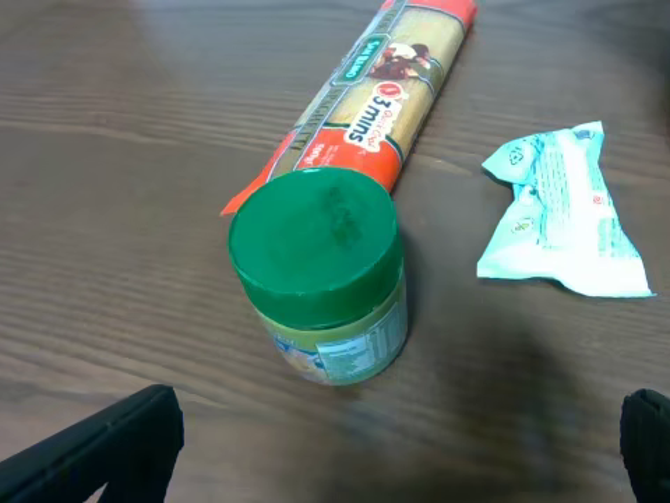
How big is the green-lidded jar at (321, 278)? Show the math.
Real span ~ 9.5 cm
Edge pixels: (301, 171), (341, 383)
Span in the image = sqrt((341 - 301)**2 + (383 - 171)**2) = 216 px
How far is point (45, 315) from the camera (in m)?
0.253
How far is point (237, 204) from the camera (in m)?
0.272
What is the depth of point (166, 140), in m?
0.350
